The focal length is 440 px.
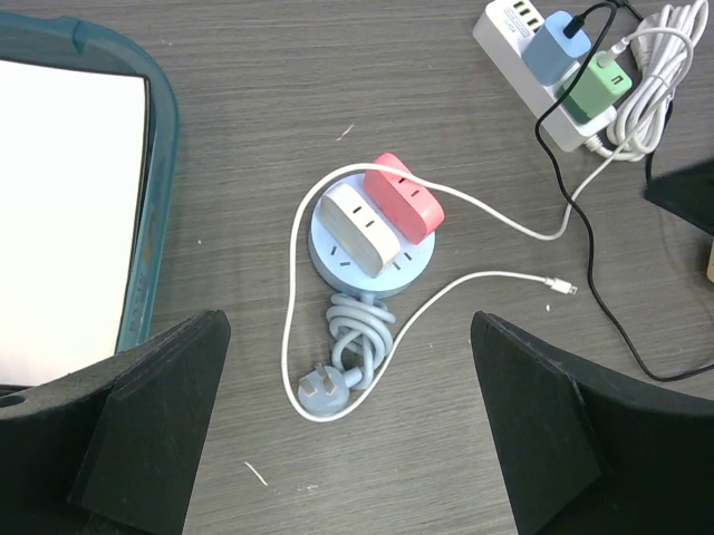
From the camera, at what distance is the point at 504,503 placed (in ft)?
1.15

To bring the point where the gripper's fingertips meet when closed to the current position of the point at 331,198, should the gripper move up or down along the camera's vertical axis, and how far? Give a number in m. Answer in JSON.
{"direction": "up", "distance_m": 0.065}

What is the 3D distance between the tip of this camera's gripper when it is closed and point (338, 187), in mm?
158

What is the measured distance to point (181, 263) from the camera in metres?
0.35

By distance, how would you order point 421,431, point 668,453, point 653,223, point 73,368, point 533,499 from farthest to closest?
point 653,223 → point 421,431 → point 73,368 → point 533,499 → point 668,453

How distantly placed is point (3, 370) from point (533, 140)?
46.0 cm

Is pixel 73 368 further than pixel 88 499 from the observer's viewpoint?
Yes

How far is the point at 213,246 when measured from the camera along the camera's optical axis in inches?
14.10

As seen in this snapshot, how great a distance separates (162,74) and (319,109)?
0.465ft

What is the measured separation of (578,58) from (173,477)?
1.358 ft

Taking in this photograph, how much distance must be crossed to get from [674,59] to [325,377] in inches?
17.34

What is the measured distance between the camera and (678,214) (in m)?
0.24

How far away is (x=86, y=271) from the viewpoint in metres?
0.27

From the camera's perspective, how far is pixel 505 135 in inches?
16.47

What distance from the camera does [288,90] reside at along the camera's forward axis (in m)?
0.40

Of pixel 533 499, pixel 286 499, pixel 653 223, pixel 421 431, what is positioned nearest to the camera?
pixel 533 499

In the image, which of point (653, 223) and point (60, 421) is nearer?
point (60, 421)

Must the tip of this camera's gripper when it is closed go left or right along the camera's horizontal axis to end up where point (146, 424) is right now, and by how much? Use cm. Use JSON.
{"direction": "left", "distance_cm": 4.2}

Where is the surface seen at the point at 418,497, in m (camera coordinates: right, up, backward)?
(0.048, -0.179, -0.341)

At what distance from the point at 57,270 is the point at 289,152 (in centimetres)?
19.9

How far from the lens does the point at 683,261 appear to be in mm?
418

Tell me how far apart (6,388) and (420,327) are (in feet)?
0.95

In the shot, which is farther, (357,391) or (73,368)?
(357,391)

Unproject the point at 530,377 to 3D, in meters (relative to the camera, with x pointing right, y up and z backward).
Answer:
(0.040, -0.025, -0.102)

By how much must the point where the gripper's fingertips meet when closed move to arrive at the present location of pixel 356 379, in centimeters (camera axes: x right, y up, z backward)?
(0.2, -6.4, -18.1)

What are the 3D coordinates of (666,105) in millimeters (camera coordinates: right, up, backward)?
(300, 161, -422)

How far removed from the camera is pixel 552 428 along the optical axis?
9.0 centimetres
